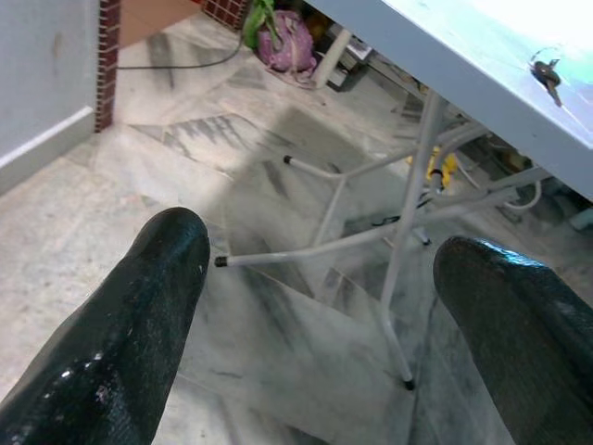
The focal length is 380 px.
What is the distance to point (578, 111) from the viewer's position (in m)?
0.400

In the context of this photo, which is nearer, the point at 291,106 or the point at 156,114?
the point at 156,114

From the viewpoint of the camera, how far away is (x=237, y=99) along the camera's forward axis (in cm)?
132.5

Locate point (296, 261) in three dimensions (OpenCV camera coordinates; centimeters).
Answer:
(-1.2, 11.5, 103.6)

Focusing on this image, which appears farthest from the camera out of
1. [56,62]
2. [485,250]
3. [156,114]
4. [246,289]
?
[156,114]

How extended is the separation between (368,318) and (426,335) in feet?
0.684

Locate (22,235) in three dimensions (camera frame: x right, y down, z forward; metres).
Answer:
(-0.581, 0.031, 0.774)

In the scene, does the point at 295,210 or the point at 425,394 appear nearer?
the point at 425,394

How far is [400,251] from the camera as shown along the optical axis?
800mm

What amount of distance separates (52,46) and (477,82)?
30.45 inches

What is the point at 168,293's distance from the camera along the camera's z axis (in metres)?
0.072

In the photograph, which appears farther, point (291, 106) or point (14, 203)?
point (291, 106)

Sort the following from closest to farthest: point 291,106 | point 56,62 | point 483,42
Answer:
point 483,42 → point 56,62 → point 291,106

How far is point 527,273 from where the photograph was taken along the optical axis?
73 mm

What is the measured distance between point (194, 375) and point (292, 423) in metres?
0.242

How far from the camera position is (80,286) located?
2.512 feet

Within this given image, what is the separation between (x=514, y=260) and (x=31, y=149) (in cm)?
97.8

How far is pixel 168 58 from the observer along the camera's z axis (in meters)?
1.283

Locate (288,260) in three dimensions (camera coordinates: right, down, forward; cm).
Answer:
(-3.2, 11.2, 102.6)

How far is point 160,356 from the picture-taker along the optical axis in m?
0.070

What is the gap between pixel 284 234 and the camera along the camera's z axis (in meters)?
1.072

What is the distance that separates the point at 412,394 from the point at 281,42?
1.329m

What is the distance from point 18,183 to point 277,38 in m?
1.060
